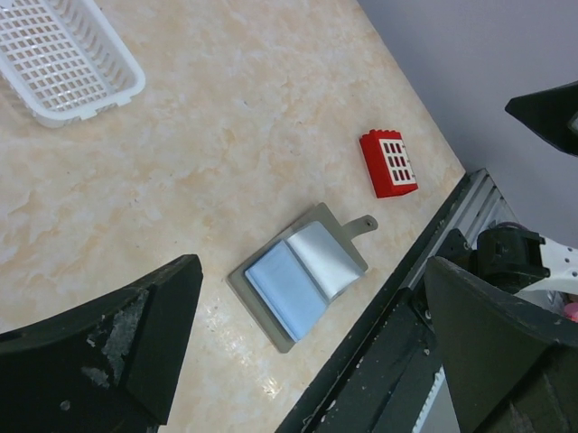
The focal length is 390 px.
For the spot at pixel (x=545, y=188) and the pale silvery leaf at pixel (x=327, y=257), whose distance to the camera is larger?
the spot at pixel (x=545, y=188)

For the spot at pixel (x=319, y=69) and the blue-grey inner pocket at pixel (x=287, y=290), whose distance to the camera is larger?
the spot at pixel (x=319, y=69)

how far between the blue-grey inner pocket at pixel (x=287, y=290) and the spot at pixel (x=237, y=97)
24.5 centimetres

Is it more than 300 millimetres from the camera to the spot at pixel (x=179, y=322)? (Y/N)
N

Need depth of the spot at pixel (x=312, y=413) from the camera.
42.3 centimetres

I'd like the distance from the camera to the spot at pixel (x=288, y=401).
40.6 centimetres

